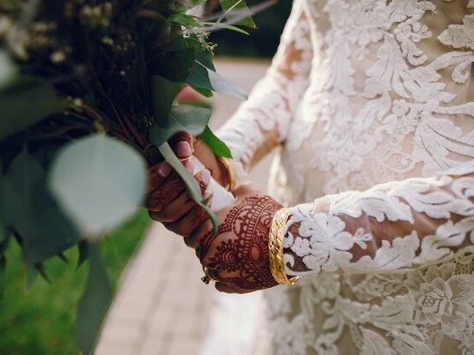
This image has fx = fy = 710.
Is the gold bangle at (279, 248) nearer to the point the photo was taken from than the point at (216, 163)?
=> yes
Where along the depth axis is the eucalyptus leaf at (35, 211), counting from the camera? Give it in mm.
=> 458 millimeters
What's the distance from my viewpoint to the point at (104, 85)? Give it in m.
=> 0.504 meters
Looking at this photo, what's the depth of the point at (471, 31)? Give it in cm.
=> 60.0 centimeters
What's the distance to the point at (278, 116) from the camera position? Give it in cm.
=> 77.6 centimeters
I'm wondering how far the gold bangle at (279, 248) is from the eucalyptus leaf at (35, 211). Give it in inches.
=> 8.4 inches
